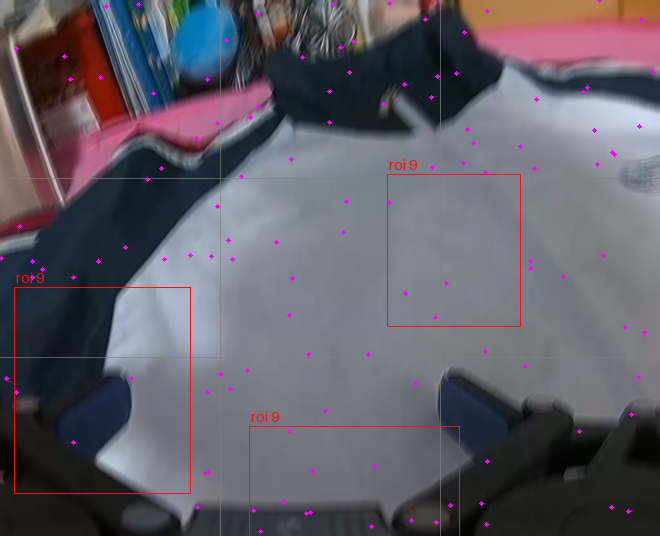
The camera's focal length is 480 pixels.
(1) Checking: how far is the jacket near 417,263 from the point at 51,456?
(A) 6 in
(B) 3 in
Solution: (A) 6 in
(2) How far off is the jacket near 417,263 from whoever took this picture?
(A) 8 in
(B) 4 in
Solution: (A) 8 in
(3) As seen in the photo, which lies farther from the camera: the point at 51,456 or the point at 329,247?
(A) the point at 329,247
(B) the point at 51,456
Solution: (A) the point at 329,247
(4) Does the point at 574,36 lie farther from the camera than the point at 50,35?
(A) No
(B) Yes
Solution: (B) Yes
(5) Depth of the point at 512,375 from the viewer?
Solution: 6 in
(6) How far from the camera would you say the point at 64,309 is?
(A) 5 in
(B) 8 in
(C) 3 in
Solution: (B) 8 in
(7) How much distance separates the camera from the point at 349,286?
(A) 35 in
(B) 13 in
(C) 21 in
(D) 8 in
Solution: (D) 8 in
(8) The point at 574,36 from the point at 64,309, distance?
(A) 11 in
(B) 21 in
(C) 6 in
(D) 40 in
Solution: (B) 21 in
